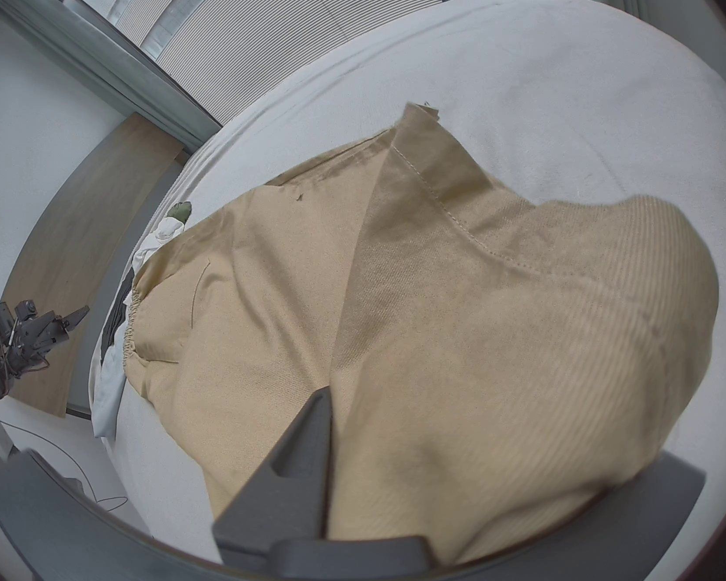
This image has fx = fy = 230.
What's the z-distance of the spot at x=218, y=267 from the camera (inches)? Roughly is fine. 8 inches
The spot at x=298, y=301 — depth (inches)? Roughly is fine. 6 inches
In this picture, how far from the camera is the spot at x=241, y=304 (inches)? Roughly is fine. 6 inches
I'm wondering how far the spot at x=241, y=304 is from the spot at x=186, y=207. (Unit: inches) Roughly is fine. 18 inches
